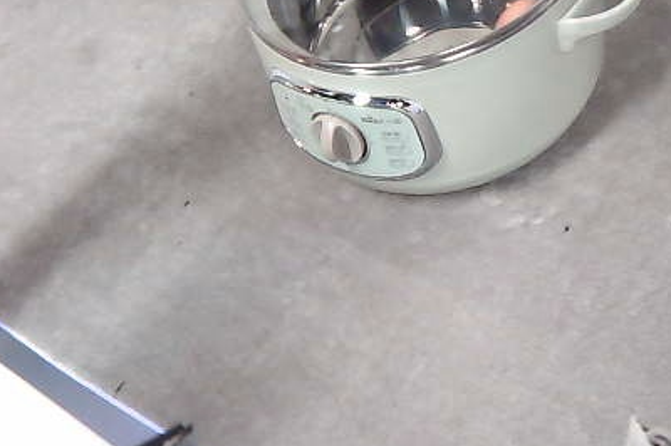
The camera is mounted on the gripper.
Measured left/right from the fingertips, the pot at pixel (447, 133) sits 1.4 cm right.
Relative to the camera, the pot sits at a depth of 47.6 cm.
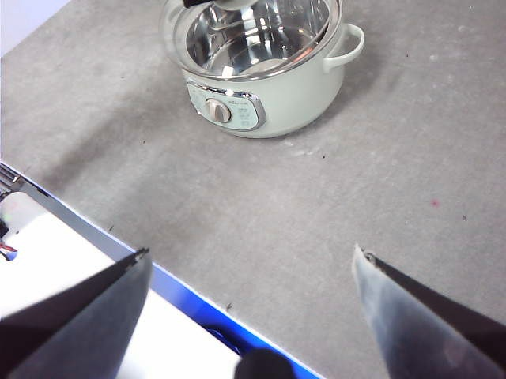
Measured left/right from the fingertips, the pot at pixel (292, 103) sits 4.6 cm right.
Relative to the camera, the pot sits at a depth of 47.7 cm.
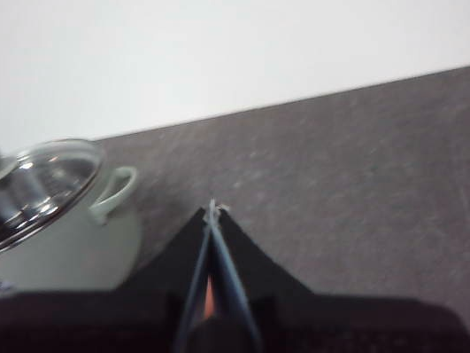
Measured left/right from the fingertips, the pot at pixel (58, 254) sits 14.3 cm left.
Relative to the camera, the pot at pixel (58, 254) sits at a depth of 37.0 cm.
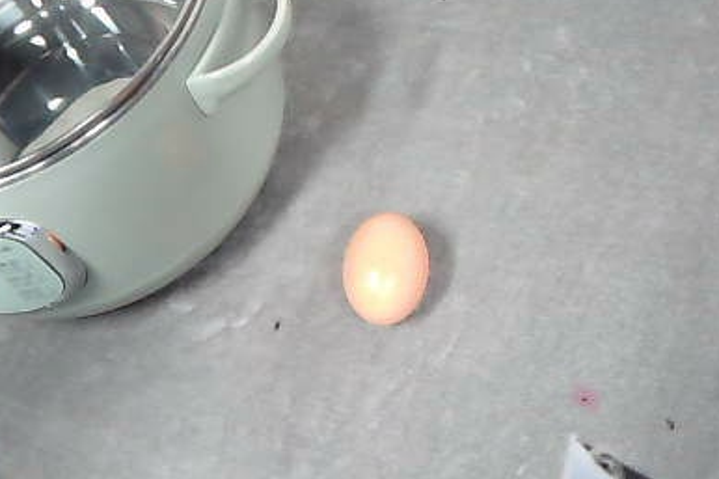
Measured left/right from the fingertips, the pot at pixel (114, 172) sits 8.0 cm left.
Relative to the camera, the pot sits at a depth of 37.5 cm.
